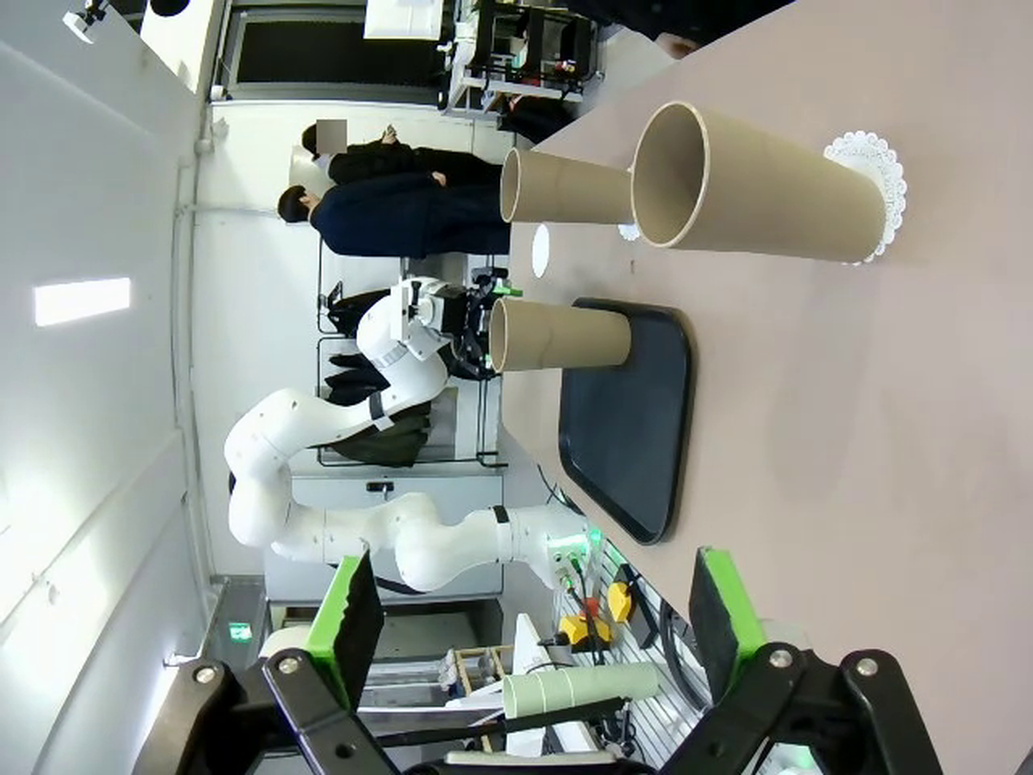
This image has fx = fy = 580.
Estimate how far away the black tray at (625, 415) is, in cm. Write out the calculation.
Physical span ≈ 26.6 cm
Opposite edges: (611, 516), (638, 305)
Apparent span = √((638 - 611)² + (516 - 305)²) = 213 px
Distance from the camera = focal length · physical span / apparent span = 580 · 26.6 / 213 = 72.4 cm
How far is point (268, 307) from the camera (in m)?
4.08
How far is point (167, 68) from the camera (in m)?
2.75
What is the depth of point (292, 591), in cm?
441.2
